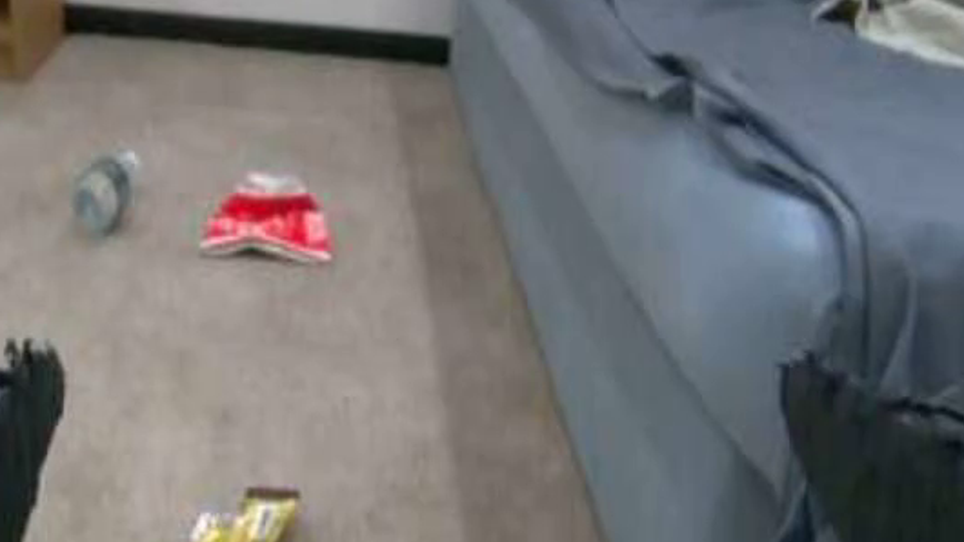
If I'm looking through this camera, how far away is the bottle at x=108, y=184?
115.7 centimeters
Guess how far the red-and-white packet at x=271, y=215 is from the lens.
118.4 centimeters
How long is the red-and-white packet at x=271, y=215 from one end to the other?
14.8 centimeters
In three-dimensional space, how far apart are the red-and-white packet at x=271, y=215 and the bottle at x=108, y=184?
21.5 centimeters
